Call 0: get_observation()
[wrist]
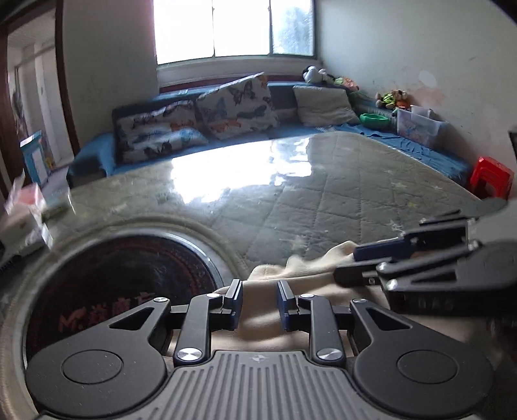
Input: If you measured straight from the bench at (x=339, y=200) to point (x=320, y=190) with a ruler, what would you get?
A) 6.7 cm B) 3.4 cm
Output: B
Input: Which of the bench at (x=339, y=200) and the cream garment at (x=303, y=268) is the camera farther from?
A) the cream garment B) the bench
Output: B
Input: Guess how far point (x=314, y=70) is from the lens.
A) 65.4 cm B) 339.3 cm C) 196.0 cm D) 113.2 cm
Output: C
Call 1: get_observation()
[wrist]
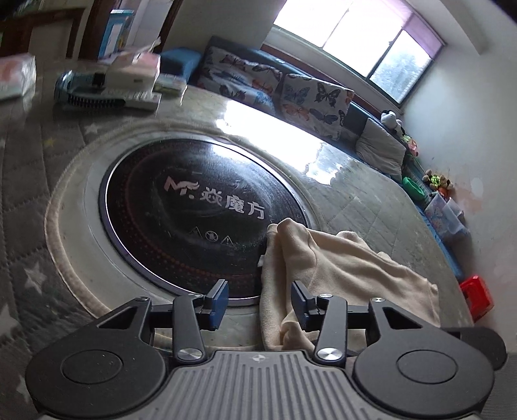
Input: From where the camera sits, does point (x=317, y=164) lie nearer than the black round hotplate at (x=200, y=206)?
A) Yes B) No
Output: B
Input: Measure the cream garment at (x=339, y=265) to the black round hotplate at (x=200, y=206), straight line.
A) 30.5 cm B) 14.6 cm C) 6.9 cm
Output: B
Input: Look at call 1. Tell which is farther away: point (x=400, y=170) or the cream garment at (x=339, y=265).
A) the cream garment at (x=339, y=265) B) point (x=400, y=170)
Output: B
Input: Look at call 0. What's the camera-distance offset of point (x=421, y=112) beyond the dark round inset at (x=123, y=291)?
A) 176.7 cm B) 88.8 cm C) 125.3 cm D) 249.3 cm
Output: C
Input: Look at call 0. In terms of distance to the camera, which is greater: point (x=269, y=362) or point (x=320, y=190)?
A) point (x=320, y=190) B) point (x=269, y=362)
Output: A
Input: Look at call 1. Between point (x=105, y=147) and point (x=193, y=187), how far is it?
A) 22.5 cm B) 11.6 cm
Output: B
